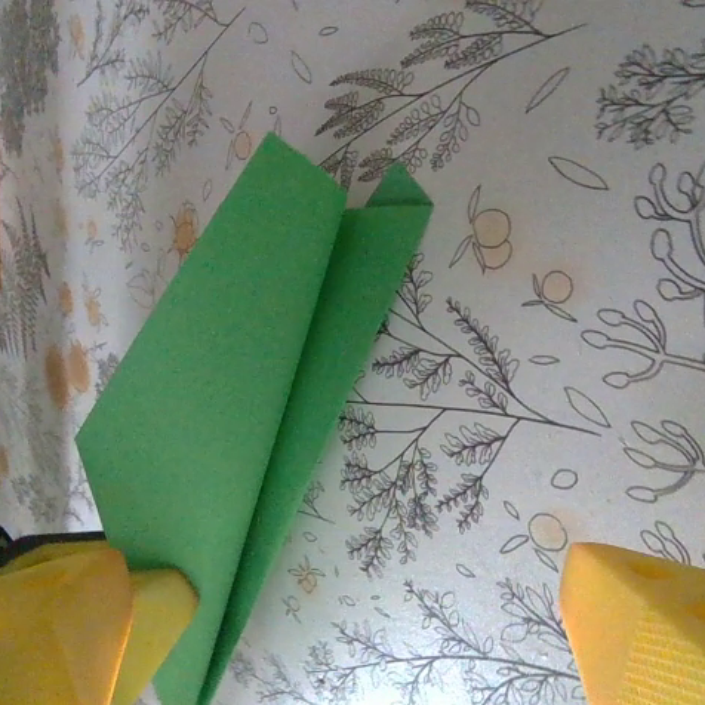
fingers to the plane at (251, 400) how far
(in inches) Roughly 2.8 inches.
